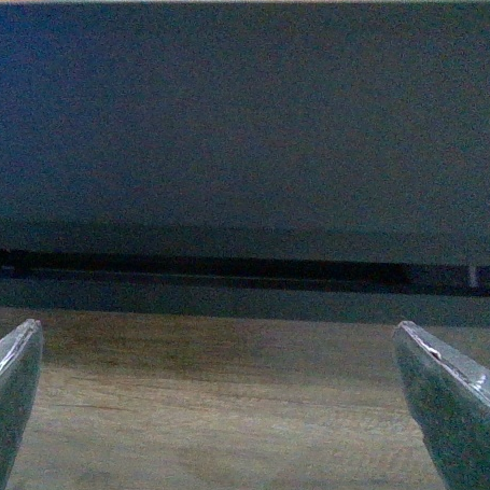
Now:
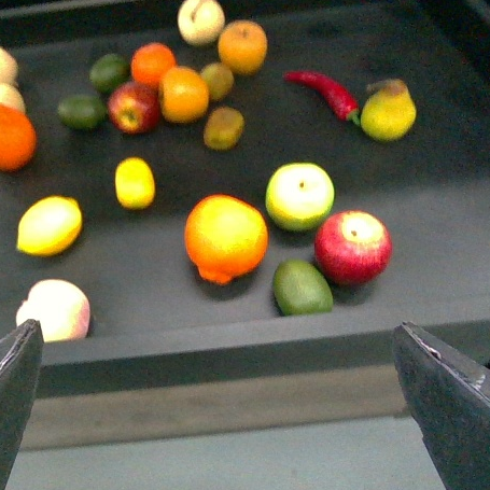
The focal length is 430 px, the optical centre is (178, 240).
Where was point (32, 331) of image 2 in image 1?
on the gripper
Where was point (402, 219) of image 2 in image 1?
hidden
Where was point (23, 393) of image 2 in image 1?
on the gripper
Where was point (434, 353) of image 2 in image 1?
on the gripper
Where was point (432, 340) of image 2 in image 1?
on the gripper
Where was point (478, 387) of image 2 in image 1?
on the gripper
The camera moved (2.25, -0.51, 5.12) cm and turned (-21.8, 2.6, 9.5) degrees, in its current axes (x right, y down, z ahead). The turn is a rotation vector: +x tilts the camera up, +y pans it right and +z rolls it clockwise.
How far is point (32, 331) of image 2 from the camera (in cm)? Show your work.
Same point in image 1: it moves with the camera, so can't triangulate
Depth by eye: about 9.4 cm
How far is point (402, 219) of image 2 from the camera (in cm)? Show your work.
Same point in image 1: hidden, so can't triangulate
Depth by eye: about 55.8 cm
